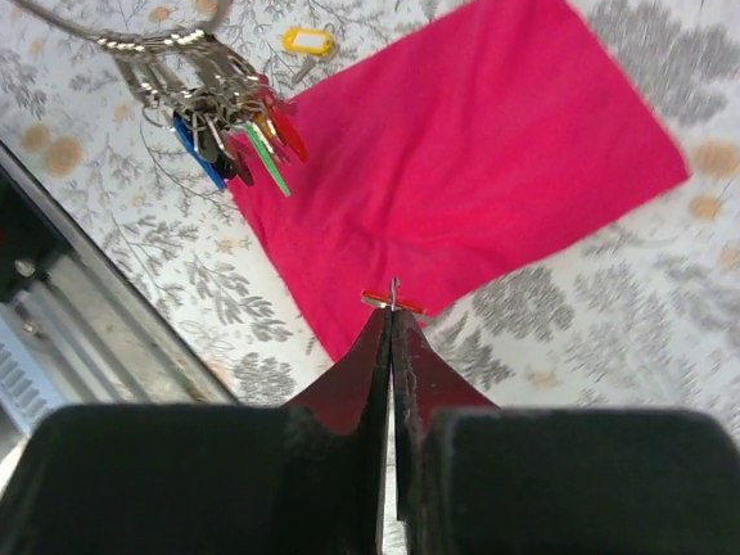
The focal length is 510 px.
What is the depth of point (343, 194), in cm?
37.0
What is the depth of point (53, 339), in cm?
40.0
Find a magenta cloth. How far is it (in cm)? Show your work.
Location: (490, 139)
Endpoints: (270, 259), (618, 68)
Size in pixels = √((618 - 270)² + (259 - 68)²) = 397 px
Real size ≈ 29.1 cm
Distance from the camera = focal length · real size / size in pixels = 510 · 29.1 / 397 = 37.4 cm
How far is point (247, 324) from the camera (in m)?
0.38
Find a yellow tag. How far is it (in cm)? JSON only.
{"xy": [298, 40], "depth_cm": 44.0}
